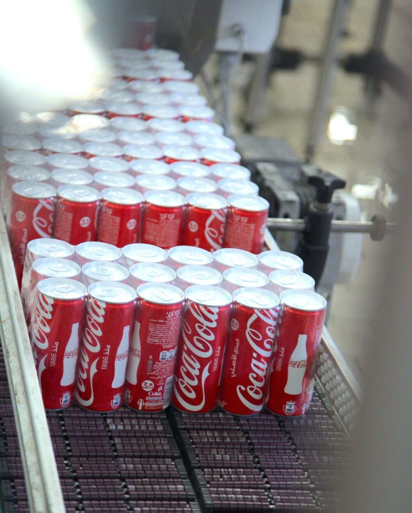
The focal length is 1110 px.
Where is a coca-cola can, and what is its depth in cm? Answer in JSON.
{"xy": [106, 346], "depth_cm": 115.5}
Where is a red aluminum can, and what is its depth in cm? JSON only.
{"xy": [58, 338], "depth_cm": 115.5}
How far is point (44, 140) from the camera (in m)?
1.552
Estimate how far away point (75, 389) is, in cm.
119.9
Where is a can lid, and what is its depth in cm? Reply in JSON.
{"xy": [62, 288], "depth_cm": 116.6}
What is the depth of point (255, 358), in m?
1.189
